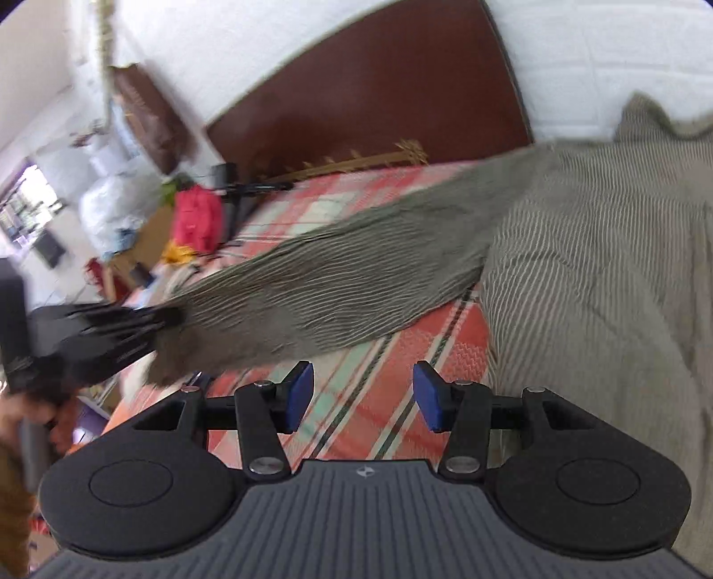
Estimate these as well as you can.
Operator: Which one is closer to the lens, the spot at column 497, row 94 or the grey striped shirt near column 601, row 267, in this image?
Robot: That's the grey striped shirt near column 601, row 267.
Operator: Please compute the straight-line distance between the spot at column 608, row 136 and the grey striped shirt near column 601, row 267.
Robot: Best guess: 8.5 inches.
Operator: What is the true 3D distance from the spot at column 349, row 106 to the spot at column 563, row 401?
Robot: It's about 21.0 inches.
